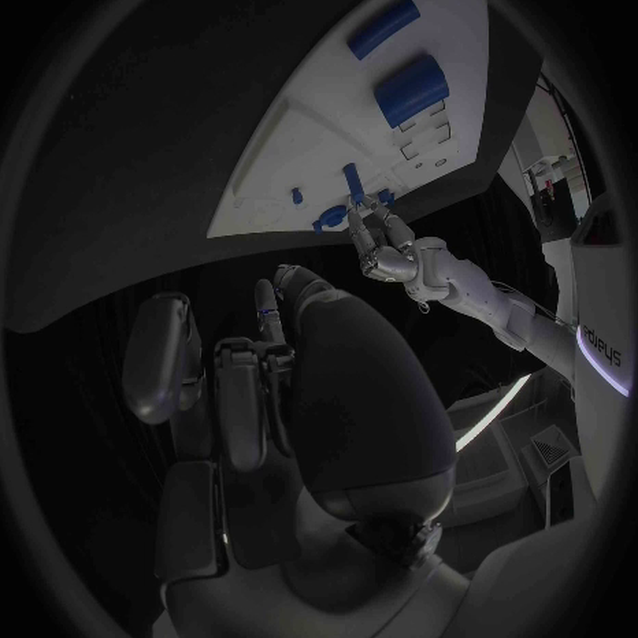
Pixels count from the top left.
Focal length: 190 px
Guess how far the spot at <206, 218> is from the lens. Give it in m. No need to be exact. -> 0.21 m.
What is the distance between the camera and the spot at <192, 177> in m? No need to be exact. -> 0.14 m.
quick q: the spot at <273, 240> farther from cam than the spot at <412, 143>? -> Yes.
